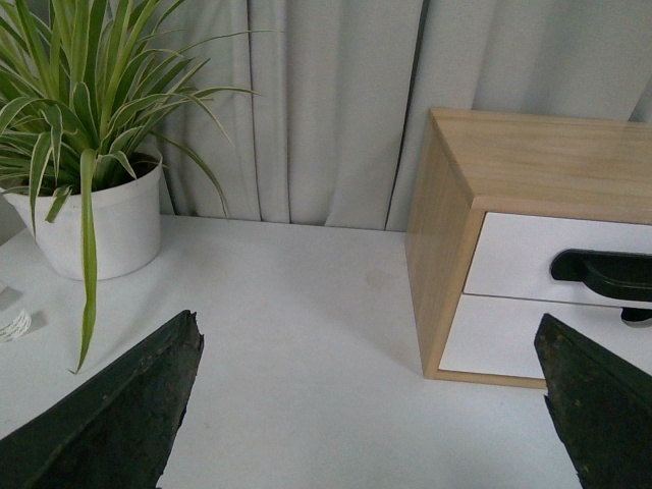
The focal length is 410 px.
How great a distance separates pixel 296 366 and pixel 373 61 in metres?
0.382

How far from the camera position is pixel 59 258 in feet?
1.675

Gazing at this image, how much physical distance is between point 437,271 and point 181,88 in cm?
40.7

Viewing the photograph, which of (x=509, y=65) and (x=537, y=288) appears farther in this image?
(x=509, y=65)

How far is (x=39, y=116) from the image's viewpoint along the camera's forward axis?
0.369 m

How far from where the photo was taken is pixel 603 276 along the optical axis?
0.307m

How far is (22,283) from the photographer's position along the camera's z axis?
0.528 metres

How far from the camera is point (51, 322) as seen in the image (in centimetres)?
47.1

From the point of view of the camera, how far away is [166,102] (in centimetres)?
48.7

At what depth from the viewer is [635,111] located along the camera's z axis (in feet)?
1.747

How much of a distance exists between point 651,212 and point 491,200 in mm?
118

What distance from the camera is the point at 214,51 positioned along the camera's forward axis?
0.522 metres

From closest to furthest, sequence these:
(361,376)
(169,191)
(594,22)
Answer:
(361,376), (594,22), (169,191)

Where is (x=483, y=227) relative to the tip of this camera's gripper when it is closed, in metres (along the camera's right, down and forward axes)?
(0.114, -0.039, 0.216)

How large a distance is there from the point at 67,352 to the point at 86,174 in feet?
0.632

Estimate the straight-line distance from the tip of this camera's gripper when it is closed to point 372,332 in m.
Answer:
0.394

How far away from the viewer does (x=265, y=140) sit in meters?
0.591

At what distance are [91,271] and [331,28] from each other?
40.0cm

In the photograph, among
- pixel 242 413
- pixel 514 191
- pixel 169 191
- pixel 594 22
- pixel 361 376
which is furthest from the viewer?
pixel 169 191

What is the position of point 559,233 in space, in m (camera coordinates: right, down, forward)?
(0.182, -0.013, 0.315)

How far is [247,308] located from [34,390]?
9.07 inches

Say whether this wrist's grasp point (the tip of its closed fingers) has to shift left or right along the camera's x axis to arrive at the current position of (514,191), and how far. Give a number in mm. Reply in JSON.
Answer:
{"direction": "right", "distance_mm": 139}

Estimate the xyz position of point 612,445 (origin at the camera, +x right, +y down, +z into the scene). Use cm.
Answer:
(5.4, 3.7, 7.6)

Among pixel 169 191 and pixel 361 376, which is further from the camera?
pixel 169 191

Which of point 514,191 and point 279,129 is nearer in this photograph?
point 514,191

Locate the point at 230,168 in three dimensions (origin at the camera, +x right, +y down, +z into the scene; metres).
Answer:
(-0.147, -0.126, 0.627)

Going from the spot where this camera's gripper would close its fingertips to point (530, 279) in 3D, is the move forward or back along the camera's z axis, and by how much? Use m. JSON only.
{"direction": "forward", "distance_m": 0.237}
